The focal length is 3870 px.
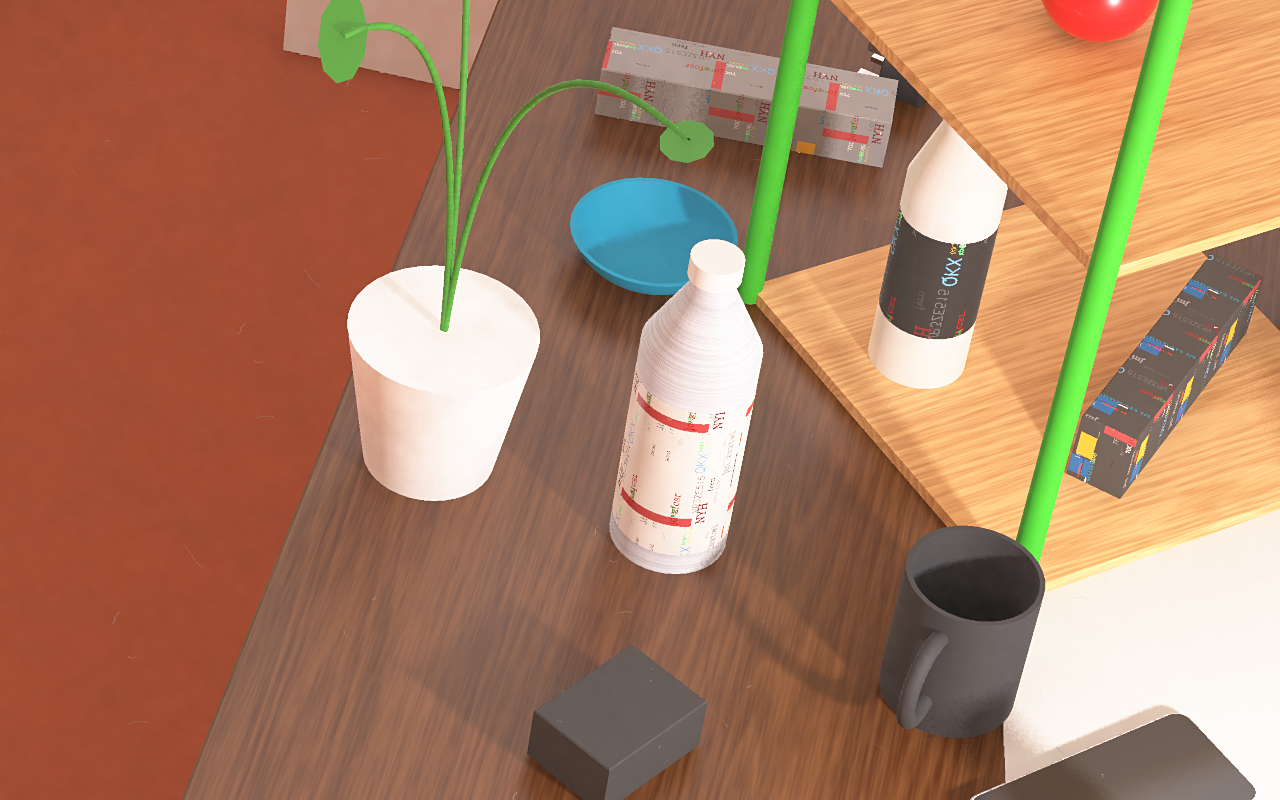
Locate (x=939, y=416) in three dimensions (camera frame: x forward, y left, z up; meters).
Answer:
(2.331, -0.180, -0.010)

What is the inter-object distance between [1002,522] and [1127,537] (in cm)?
7.4

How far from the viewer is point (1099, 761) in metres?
2.135

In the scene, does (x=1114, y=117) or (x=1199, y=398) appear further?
(x=1199, y=398)

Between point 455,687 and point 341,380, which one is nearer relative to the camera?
point 455,687

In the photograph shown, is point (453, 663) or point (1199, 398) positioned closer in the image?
point (453, 663)

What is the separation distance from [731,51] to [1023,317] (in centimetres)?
27.8

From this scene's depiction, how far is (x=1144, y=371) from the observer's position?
2311mm

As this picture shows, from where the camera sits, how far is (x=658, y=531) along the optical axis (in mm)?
2195

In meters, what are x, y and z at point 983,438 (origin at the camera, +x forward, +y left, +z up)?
(2.321, -0.206, -0.023)

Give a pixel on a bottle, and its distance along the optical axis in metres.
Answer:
(688,419), 2.136 metres

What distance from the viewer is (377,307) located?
220.4 centimetres

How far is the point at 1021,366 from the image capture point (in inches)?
93.48

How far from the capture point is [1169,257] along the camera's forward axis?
2.087 metres

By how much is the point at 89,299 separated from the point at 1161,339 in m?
1.304

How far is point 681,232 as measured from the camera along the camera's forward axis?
95.83 inches

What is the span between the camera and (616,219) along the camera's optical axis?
2431 mm

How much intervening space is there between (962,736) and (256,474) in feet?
3.948
